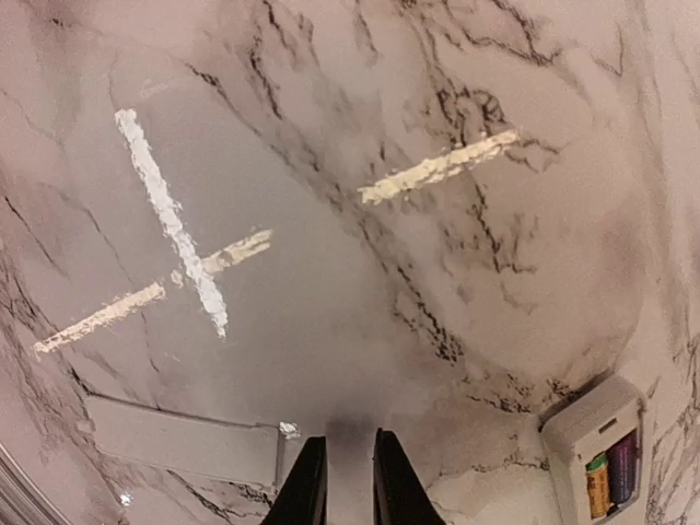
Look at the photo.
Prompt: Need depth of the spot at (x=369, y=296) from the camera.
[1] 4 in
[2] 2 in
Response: 1

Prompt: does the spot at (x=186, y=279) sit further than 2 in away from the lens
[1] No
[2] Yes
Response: 2

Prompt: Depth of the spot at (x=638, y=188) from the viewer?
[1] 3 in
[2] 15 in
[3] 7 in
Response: 1

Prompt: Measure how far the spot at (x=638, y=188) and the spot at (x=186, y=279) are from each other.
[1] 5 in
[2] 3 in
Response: 1

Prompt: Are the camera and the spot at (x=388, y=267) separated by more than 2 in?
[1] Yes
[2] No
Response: 1

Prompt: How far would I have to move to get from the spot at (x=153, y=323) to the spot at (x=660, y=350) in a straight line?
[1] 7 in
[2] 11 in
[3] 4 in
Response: 1

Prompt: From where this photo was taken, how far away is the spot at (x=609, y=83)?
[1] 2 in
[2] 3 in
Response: 2

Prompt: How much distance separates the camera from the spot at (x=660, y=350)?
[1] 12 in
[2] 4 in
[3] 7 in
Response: 2

